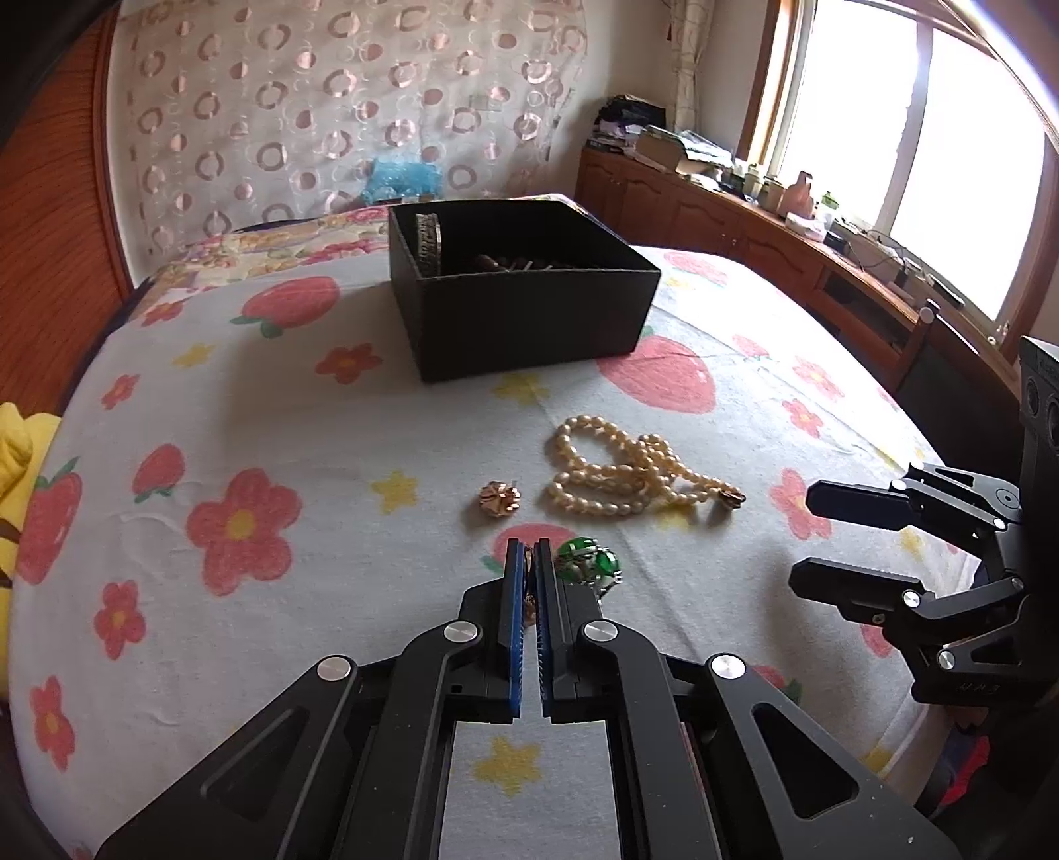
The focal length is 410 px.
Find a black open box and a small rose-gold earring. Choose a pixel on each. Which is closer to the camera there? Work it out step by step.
Black open box: at (529, 310), depth ≈ 18.2 cm
Small rose-gold earring: at (500, 497), depth ≈ 15.1 cm
Comparison: 15.1 < 18.2
Answer: small rose-gold earring
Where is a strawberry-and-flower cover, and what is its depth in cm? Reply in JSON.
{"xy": [231, 463], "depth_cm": 14.6}
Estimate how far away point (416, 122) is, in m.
1.423
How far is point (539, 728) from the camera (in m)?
0.102
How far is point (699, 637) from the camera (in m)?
0.127
